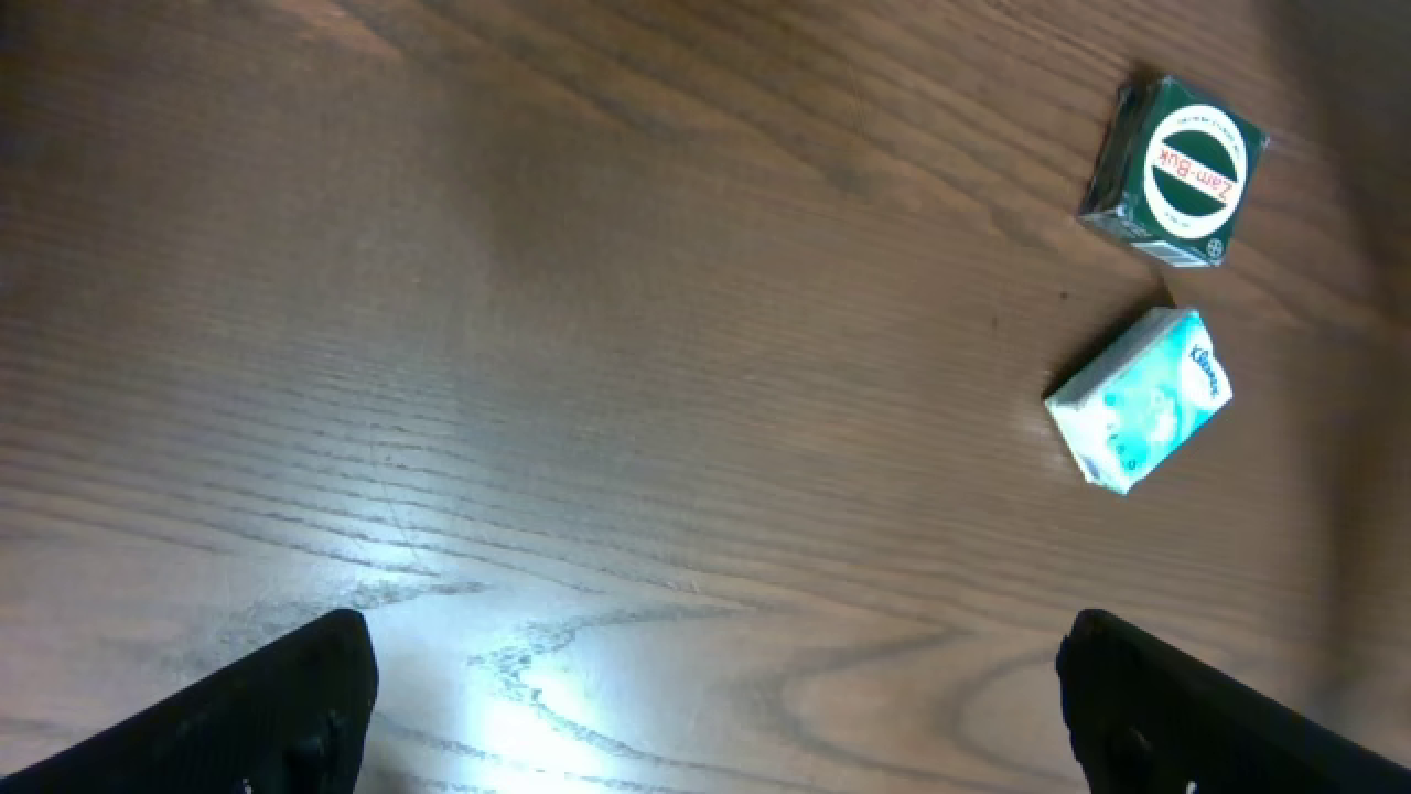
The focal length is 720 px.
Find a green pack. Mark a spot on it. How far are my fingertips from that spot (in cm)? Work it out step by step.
Where the fingertips would meet: pixel (702, 652), depth ≈ 9.5 cm
Green pack: pixel (1182, 151), depth ≈ 30.4 cm
Ahead = object depth − fingertip depth = 30.4 − 9.5 = 20.9 cm
Right of the fingertips ≈ 20.4 cm
Down from the fingertips ≈ -14.0 cm
Total distance = √(ahead² + right² + down²) = √(20.9² + 20.4² + (-14.0)²) = 32.4 cm
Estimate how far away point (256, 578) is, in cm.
25.6
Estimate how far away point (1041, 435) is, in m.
0.338
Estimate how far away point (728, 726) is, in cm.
31.5
